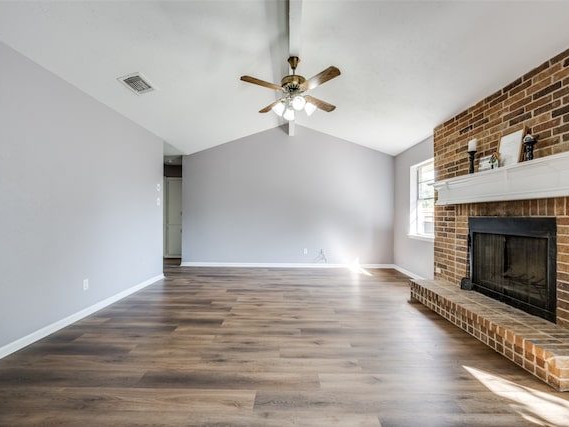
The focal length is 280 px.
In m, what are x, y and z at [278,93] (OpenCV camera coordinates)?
(-0.09, -1.83, 4.27)

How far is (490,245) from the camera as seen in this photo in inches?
117

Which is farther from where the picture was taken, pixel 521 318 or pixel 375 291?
pixel 375 291

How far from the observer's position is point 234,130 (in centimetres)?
544

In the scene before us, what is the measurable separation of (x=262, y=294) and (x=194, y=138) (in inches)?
125

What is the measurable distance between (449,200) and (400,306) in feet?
4.66

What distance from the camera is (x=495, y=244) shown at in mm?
2908

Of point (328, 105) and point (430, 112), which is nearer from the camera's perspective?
point (328, 105)

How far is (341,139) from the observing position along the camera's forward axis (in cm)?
590

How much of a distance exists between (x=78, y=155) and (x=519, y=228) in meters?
4.43

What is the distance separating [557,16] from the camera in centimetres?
190

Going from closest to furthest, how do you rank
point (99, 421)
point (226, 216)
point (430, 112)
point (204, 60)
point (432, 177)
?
point (99, 421) < point (204, 60) < point (430, 112) < point (432, 177) < point (226, 216)

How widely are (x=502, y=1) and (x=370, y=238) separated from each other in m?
4.45

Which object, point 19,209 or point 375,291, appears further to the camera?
point 375,291

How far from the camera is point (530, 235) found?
2.41 meters

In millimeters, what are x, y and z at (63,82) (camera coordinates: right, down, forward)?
(-2150, -1278, 2771)

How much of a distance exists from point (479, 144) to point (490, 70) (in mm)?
817

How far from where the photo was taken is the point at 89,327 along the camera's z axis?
9.09 feet

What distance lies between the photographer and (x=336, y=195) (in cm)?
591

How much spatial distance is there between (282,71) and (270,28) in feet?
2.84

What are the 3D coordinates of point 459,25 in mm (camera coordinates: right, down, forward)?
(1403, -1506, 2211)

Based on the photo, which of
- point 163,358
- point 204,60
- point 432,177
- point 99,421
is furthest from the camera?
point 432,177

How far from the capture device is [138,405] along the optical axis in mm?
1643
